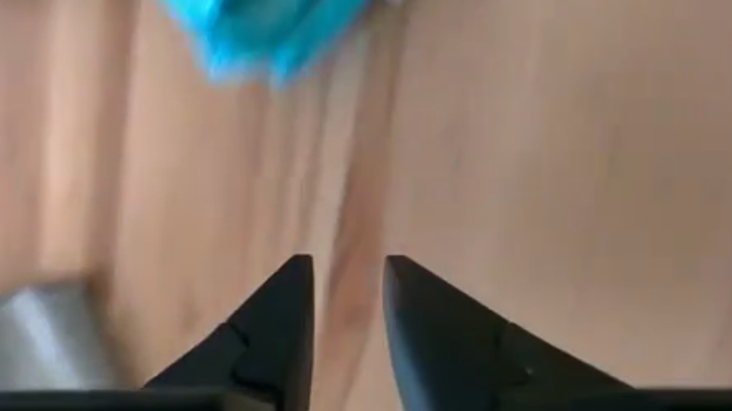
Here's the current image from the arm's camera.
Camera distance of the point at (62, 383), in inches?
About 7.9 in from the camera.
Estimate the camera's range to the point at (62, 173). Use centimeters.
About 20.1 cm.
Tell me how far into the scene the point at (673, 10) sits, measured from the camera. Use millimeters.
Roughly 120 mm.
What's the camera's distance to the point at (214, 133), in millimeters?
Roughly 170 mm from the viewpoint.
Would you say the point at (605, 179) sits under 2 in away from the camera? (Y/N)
N.
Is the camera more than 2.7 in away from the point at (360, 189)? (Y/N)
Y.
